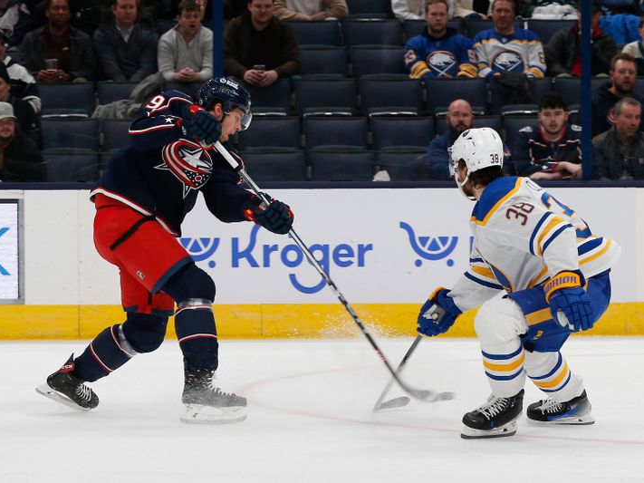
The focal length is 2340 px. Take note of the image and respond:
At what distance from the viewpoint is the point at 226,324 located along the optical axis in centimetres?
1196

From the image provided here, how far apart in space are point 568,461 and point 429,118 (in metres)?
6.47

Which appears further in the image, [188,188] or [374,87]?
[374,87]

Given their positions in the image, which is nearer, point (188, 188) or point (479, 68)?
point (188, 188)

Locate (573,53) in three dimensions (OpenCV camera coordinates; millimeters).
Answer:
(1387, -1038, 12886)

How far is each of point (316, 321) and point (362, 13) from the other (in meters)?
2.68

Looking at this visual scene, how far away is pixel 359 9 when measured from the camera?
14.0 meters

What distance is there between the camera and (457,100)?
12536 millimetres

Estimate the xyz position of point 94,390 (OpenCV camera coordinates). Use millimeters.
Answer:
(-858, 560, 8831)

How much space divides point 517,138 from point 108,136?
2137 mm

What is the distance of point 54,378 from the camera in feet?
25.7

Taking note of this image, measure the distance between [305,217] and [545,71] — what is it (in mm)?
1897

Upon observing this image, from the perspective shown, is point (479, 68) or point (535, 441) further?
point (479, 68)

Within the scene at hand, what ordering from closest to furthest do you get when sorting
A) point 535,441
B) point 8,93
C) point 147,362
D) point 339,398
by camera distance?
point 535,441, point 339,398, point 147,362, point 8,93

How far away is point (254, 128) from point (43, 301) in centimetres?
141

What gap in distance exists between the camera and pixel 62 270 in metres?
11.8

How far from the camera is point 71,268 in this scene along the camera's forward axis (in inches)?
467

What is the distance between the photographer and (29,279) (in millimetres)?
11787

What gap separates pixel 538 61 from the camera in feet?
43.4

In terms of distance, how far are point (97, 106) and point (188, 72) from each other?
551mm

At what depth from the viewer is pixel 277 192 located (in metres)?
11.9

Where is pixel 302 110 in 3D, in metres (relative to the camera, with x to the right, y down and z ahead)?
(-0.11, -0.70, 12.51)

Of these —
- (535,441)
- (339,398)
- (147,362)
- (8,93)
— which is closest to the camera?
(535,441)
